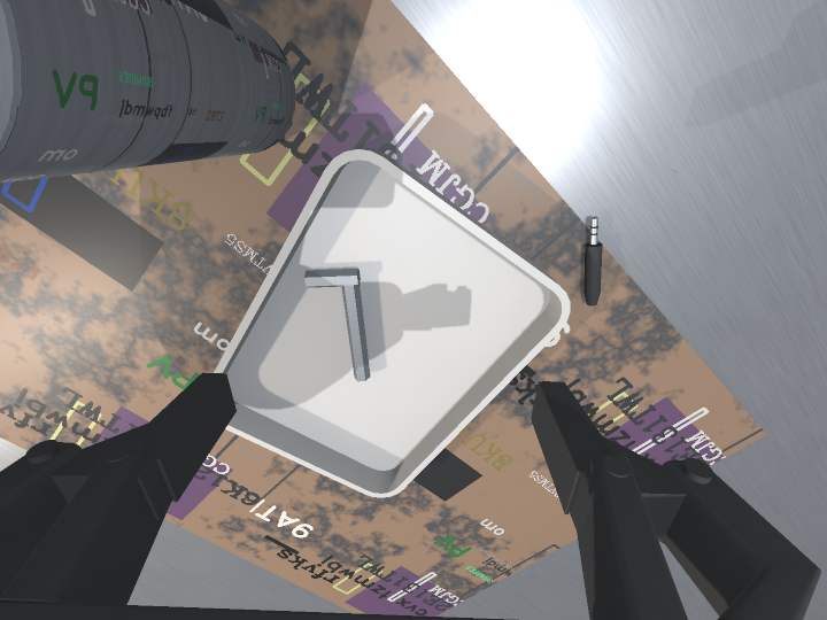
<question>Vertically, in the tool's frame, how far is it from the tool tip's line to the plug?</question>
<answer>up: 0.1 cm</answer>
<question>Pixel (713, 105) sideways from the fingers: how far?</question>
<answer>right: 13.9 cm</answer>
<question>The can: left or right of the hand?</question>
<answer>left</answer>
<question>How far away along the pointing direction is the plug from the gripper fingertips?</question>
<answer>approx. 10.3 cm</answer>
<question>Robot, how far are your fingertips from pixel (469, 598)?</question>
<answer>approx. 34.0 cm</answer>
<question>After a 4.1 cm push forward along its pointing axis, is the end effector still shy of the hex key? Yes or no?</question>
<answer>yes</answer>
